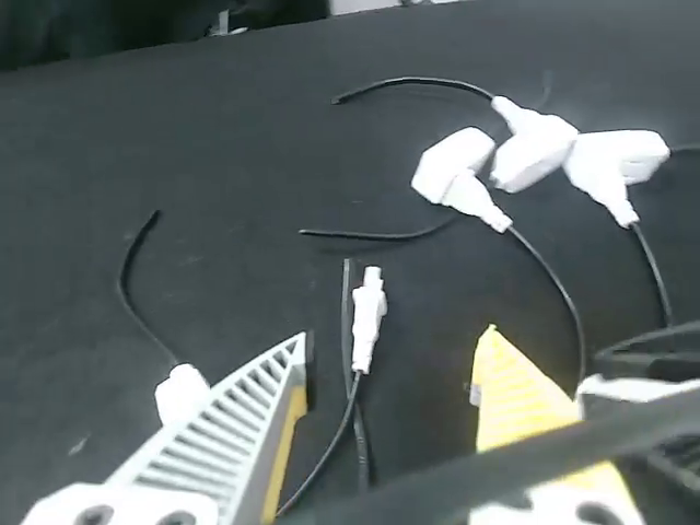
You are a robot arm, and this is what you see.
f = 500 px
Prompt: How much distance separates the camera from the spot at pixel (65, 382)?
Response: Approximately 23.4 centimeters

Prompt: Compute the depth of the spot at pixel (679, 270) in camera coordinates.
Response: Approximately 26.5 centimeters

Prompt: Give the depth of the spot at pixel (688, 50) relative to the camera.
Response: Approximately 37.5 centimeters

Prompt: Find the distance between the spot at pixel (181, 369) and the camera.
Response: Approximately 21.4 centimeters

